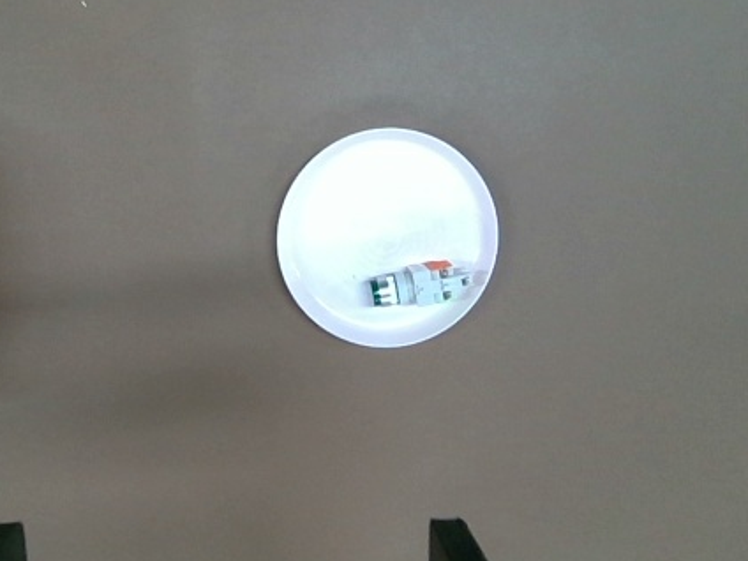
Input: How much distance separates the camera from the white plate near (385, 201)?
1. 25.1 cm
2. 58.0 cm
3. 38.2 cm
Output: 2.
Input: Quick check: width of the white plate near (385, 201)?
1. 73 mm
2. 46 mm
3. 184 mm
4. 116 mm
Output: 3.
